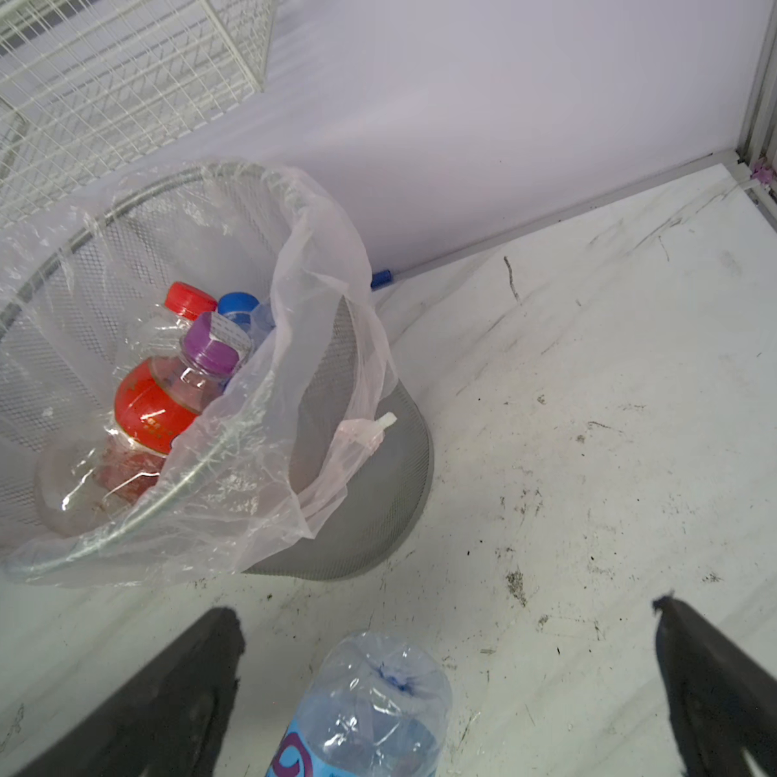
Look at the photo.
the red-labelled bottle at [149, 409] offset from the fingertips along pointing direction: 0.143 m
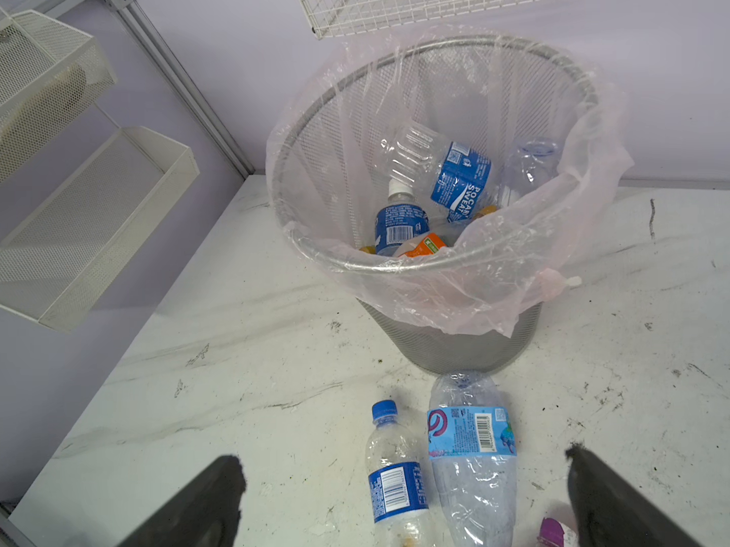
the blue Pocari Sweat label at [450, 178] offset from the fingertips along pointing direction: 0.296 m
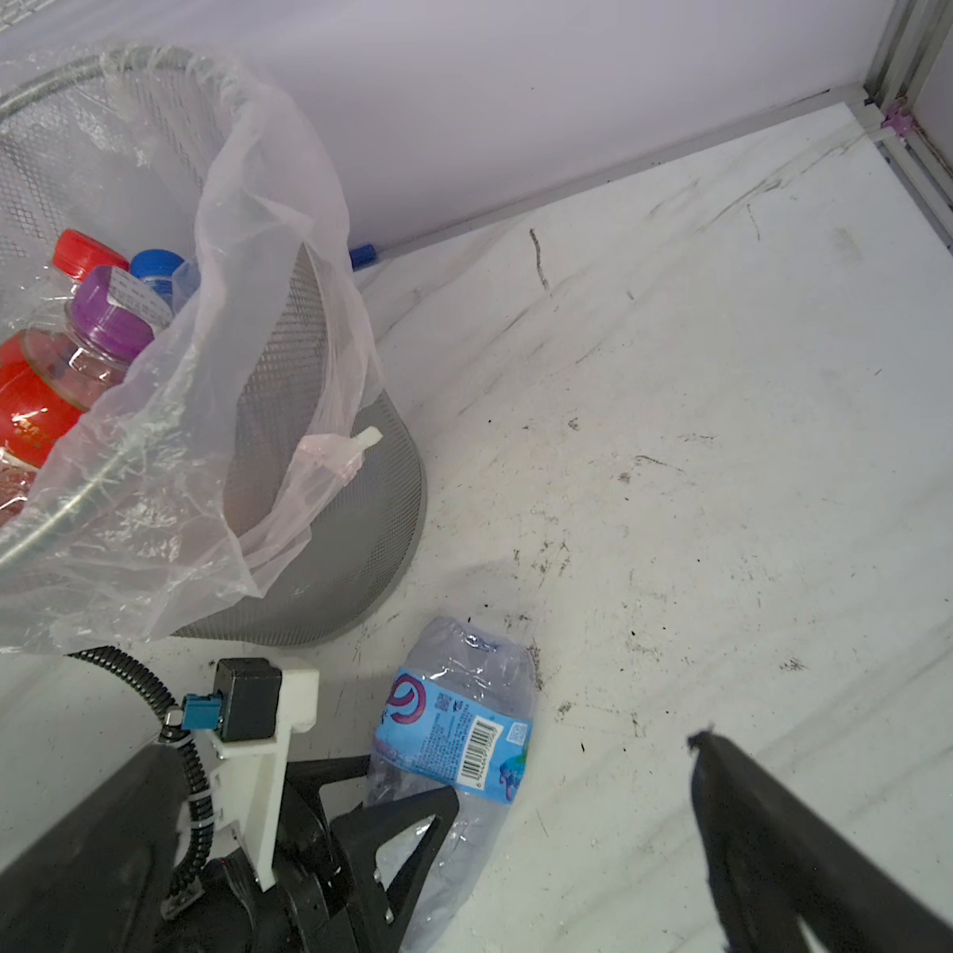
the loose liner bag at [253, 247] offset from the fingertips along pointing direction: 0.108 m
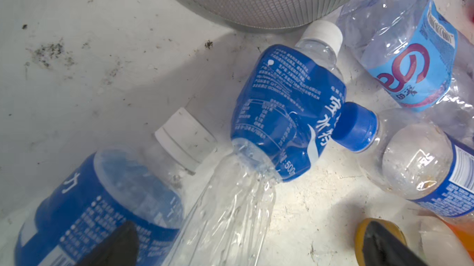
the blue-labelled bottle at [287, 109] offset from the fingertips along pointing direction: 0.049 m
